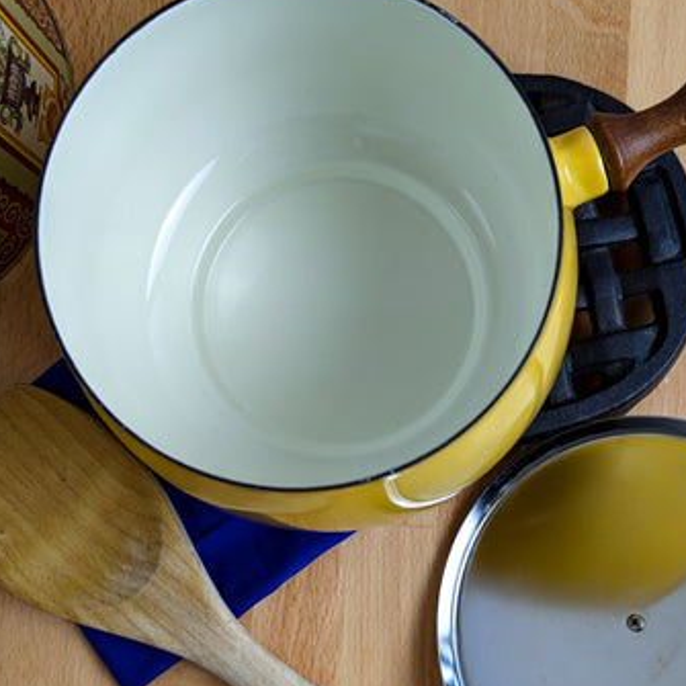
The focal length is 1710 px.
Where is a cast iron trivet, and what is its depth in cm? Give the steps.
Position in the image: (623, 273)
Edge pixels: (611, 97), (623, 408)
Size in pixels = √((623 - 611)² + (408 - 97)²) = 311 px
Physical size ≈ 13.2 cm
Depth = focal length × physical size / size in pixels = 1710 × 13.2 / 311 = 72.6 cm
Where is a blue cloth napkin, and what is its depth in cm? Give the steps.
Position in the image: (220, 553)
Edge pixels: (39, 377), (248, 607)
Size in pixels = √((248 - 39)² + (607 - 377)²) = 311 px
Physical size ≈ 13.6 cm
Depth = focal length × physical size / size in pixels = 1710 × 13.6 / 311 = 74.8 cm
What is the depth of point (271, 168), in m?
0.757
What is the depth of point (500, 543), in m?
0.756
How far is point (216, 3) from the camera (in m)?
0.672
